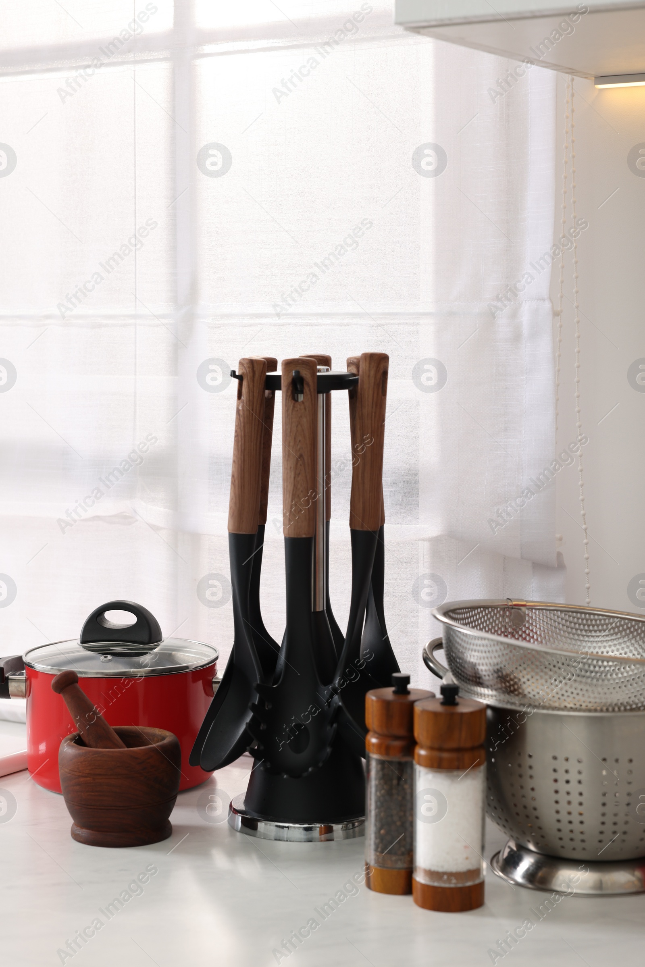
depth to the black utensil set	129 cm
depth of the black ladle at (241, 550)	130 cm
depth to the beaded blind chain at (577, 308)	146 cm
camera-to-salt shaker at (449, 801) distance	115 cm
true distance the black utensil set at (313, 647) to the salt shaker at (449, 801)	20 cm
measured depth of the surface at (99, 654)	139 cm
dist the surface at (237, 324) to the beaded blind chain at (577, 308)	35 cm
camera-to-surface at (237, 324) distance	158 cm
